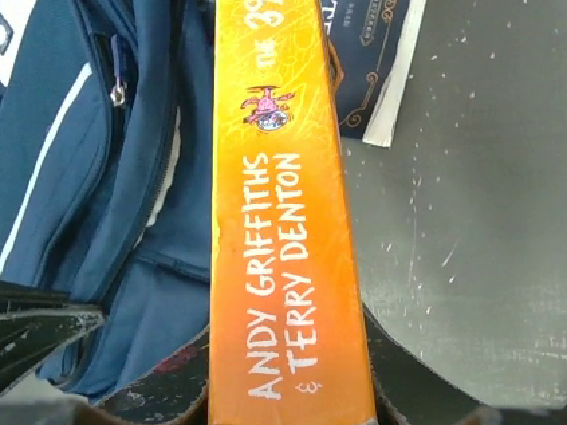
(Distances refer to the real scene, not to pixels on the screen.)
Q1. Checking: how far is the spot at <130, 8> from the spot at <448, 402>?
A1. 0.326 metres.

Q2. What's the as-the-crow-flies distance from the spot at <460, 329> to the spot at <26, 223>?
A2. 0.312 metres.

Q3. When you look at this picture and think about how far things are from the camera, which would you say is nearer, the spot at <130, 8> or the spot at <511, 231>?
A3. The spot at <511, 231>.

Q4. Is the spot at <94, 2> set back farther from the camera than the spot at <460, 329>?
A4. Yep.

